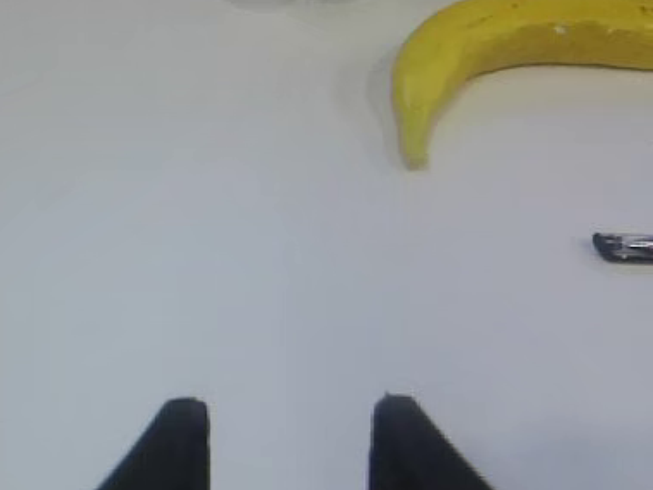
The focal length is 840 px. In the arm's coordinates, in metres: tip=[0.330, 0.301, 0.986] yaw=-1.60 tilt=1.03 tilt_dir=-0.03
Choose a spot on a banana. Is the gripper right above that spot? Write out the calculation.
Banana: pixel (547, 40)
Going straight down, the gripper lands: below the image
Error right in the image ≈ 0.143 m
Error up in the image ≈ 0.318 m
Image right, in the arm's axes = (cos(yaw), sin(yaw)) = (cos(-1.60), sin(-1.60)) = (-0.029, -1.000)
Image up, in the arm's axes = (-sin(yaw), cos(yaw)) = (1.000, -0.029)
Move = error right × image right + error up × image up = 0.143 × (-0.029, -1.000) + 0.318 × (1.000, -0.029) = (0.314, -0.152) m
New position = tip + move = (0.330, 0.301) + (0.314, -0.152) = (0.644, 0.149) m
Length of the move = √(0.314² + (-0.152)²) = 0.349 m
Lined up (within 0.02 m)? 0.349 ≥ 0.02, so no
